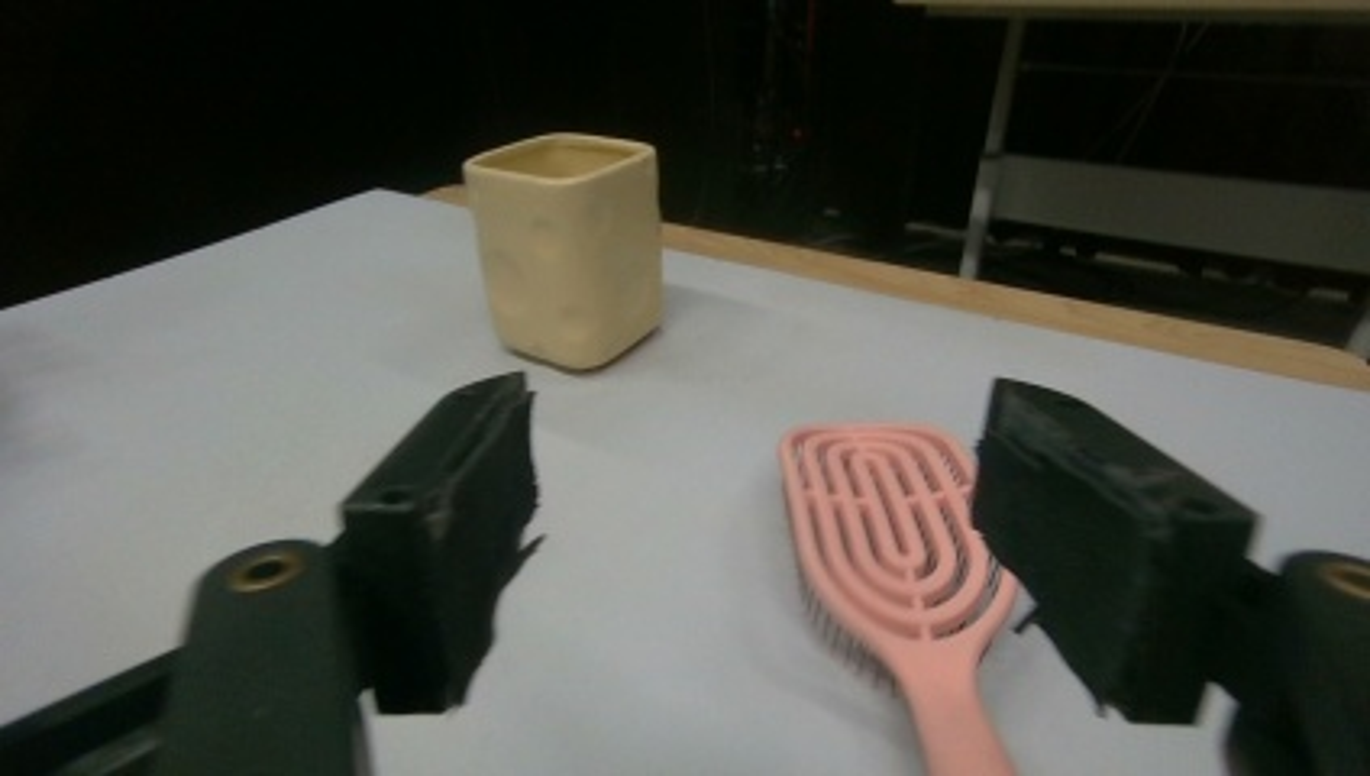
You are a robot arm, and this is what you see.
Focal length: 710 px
Prompt: How wide does the hand have to open to take the cup near (557, 185)? I need it in inches. Roughly is fine. Format: JSON
Response: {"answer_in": 4}

Prompt: Find the depth of the pink brush near (916, 590). I need it in inches. Roughly is fine. Format: JSON
Response: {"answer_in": 9}

